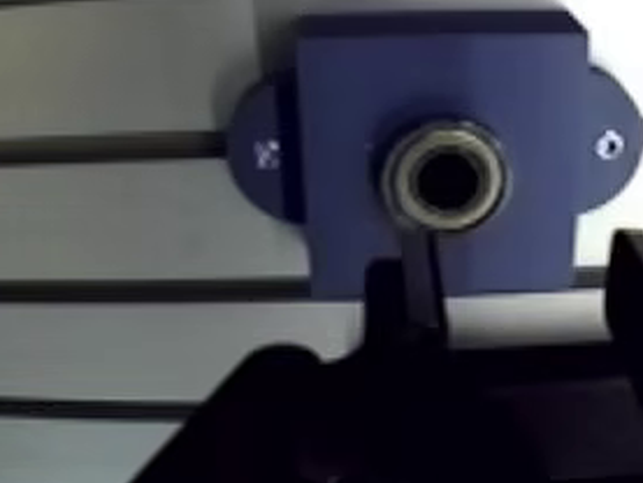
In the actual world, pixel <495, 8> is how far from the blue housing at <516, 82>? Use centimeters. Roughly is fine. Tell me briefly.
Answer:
Pixel <495, 8> and the blue housing at <516, 82> sit about 3 centimeters from each other.
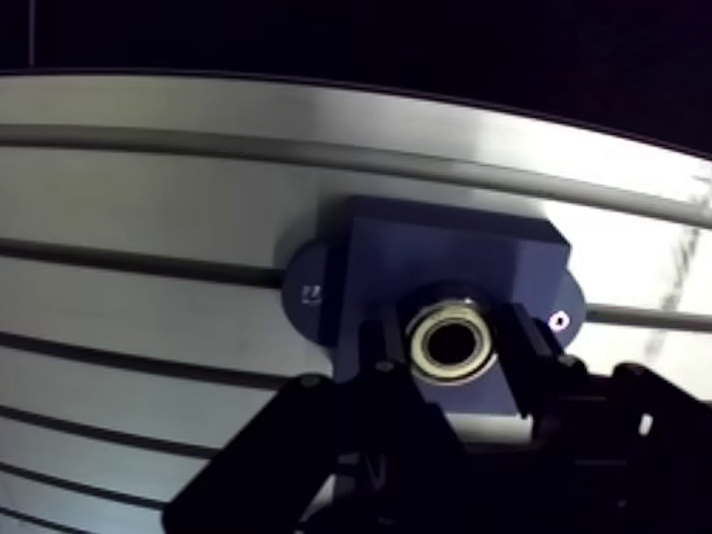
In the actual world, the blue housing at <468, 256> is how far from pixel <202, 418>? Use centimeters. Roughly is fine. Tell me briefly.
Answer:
The blue housing at <468, 256> and pixel <202, 418> sit about 14 centimeters from each other.
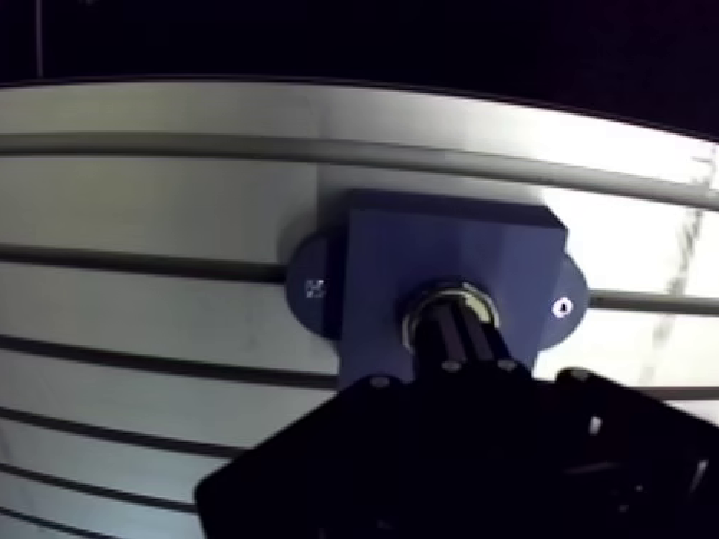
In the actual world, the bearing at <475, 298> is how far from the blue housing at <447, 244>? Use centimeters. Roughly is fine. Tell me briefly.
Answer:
The bearing at <475, 298> and the blue housing at <447, 244> sit about 2 centimeters from each other.
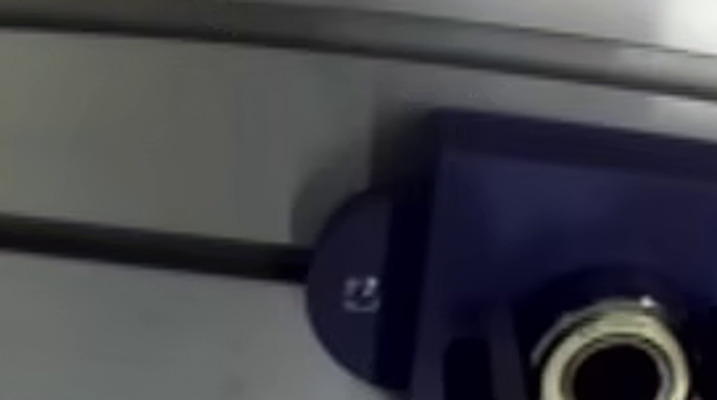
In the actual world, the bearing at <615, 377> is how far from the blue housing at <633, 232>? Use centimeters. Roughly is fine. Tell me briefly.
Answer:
The bearing at <615, 377> and the blue housing at <633, 232> sit about 3 centimeters from each other.
